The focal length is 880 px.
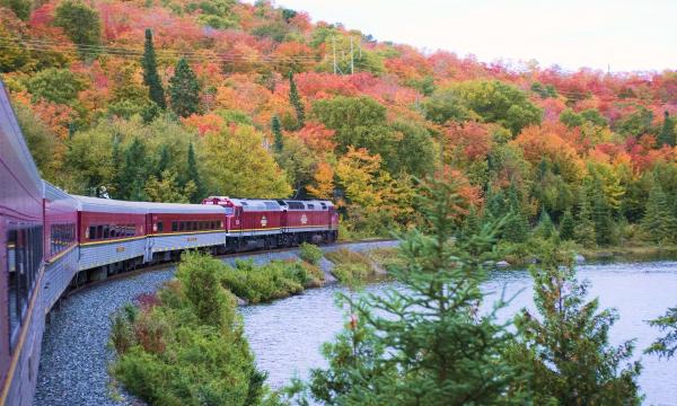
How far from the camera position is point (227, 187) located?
192 feet

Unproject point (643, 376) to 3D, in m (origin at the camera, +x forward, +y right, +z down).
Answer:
(23.34, 8.08, 4.59)

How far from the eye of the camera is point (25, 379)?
891 centimetres

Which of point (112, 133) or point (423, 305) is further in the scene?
point (112, 133)

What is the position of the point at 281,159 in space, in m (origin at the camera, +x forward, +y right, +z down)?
(68.00, -4.40, -3.35)

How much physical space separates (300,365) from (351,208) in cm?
4547

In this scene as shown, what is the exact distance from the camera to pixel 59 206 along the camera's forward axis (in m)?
18.3

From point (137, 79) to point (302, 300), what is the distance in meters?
46.3

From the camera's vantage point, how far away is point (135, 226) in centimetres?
3161

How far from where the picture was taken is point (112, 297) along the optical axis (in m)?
24.5

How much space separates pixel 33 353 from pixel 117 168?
44.2 metres

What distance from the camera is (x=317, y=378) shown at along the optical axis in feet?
39.4

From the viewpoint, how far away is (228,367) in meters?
18.0

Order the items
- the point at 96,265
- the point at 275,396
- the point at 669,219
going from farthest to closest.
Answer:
1. the point at 669,219
2. the point at 96,265
3. the point at 275,396

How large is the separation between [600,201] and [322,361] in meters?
60.2

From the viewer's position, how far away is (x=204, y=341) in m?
18.7

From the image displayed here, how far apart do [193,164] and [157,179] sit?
2.64 metres

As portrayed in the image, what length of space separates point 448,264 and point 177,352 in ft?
39.6

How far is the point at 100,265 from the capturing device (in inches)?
1046

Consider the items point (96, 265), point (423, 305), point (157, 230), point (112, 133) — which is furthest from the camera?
point (112, 133)

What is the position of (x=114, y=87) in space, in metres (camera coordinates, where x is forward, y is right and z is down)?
(78.25, -19.89, -10.27)

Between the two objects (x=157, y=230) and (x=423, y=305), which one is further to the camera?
(x=157, y=230)

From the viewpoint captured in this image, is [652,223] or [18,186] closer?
[18,186]
